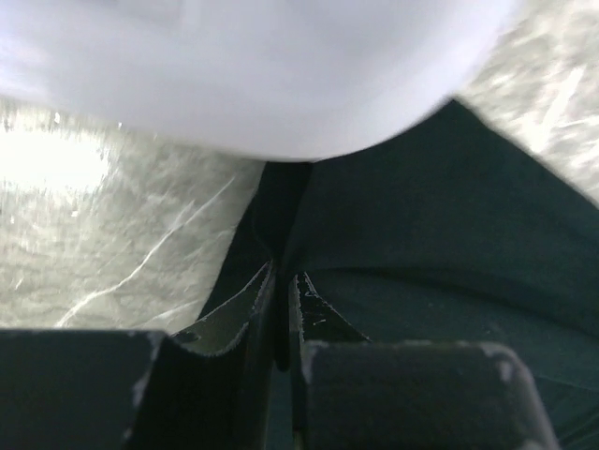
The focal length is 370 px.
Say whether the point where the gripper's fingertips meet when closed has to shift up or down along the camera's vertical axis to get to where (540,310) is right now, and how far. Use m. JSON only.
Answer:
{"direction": "down", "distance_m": 0.044}

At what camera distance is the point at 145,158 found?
154 millimetres

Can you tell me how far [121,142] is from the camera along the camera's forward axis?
14.8 cm

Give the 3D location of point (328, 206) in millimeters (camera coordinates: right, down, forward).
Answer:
(16, -11, 188)

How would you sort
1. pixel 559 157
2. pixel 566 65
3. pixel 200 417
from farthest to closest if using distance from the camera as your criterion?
pixel 559 157 > pixel 566 65 > pixel 200 417

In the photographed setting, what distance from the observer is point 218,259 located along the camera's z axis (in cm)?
18.9

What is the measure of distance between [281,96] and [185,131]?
0.142 ft

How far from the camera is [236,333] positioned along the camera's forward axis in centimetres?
7.8

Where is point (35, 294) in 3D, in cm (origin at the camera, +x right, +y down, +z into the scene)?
(-12.0, 3.1, 16.6)

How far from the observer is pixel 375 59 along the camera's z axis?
0.543ft

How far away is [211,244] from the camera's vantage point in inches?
7.21

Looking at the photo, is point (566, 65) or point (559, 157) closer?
point (566, 65)

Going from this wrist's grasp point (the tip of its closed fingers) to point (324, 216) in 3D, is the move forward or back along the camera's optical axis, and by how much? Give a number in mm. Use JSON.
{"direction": "forward", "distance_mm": 39}

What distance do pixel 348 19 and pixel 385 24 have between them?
18 mm

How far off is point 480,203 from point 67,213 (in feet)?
0.72

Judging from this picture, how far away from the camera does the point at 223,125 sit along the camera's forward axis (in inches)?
6.17

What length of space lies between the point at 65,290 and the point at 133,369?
16.8 centimetres

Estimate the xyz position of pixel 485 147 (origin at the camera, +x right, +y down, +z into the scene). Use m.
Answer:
(0.107, -0.046, 0.208)

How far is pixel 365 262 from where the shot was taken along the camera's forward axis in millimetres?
208

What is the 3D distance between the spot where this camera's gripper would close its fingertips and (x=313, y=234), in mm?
45

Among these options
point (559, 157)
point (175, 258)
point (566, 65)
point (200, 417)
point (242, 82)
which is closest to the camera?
point (200, 417)

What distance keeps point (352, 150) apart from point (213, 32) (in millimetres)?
81

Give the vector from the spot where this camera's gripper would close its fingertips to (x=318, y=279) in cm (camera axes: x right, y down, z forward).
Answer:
(1.7, 1.1, 5.0)

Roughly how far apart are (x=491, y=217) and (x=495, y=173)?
2.8 cm

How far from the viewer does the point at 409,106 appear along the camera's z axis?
18.2 cm

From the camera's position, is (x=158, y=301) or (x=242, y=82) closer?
(x=242, y=82)

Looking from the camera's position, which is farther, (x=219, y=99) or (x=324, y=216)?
(x=324, y=216)
